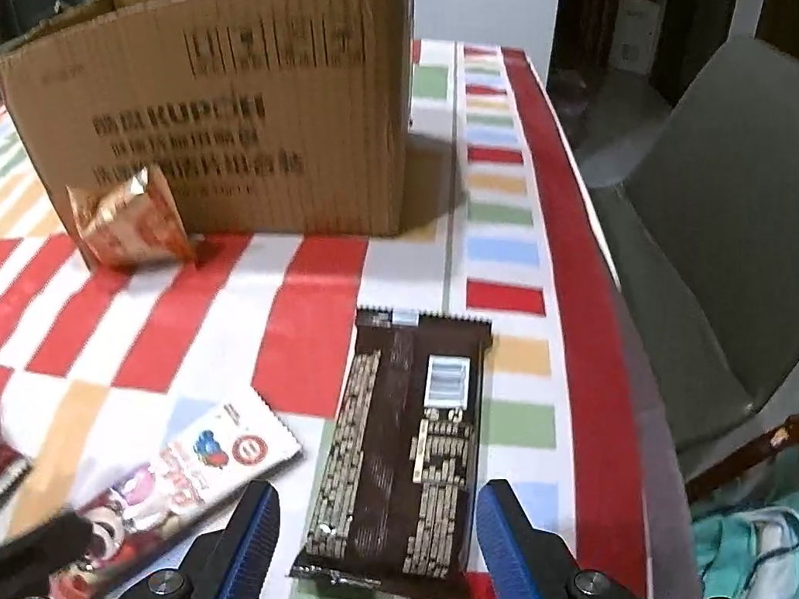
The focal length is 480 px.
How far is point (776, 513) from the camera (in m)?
0.290
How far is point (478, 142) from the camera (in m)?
0.337
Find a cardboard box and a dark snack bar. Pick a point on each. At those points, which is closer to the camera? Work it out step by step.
Cardboard box: pixel (261, 78), depth ≈ 18.4 cm
Dark snack bar: pixel (390, 522), depth ≈ 15.6 cm
Depths: 15.6 < 18.4
Answer: dark snack bar
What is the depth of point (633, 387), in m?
0.201
